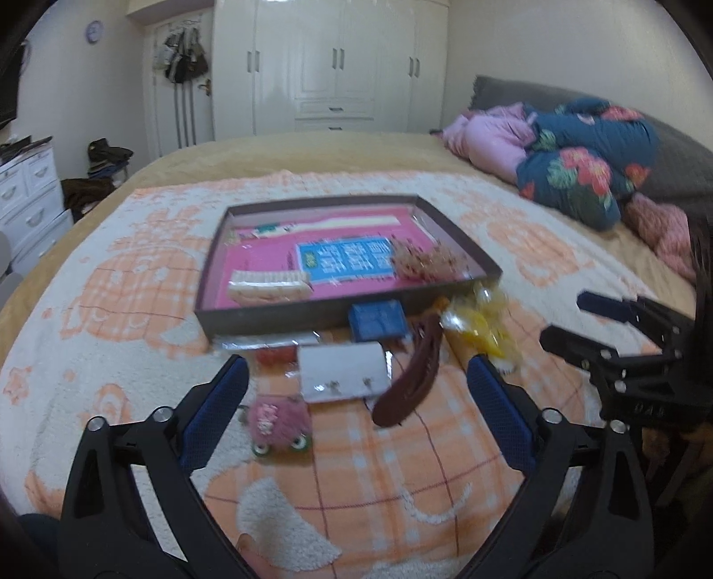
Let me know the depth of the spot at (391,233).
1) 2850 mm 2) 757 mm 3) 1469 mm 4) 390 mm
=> 4
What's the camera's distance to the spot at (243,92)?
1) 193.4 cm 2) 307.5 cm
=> 1
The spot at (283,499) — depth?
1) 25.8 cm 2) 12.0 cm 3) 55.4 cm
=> 2
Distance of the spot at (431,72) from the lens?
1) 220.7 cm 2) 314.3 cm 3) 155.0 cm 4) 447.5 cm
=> 1
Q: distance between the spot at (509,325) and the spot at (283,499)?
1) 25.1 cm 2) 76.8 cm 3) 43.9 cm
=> 1
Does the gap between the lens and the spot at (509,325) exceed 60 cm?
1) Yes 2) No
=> 2
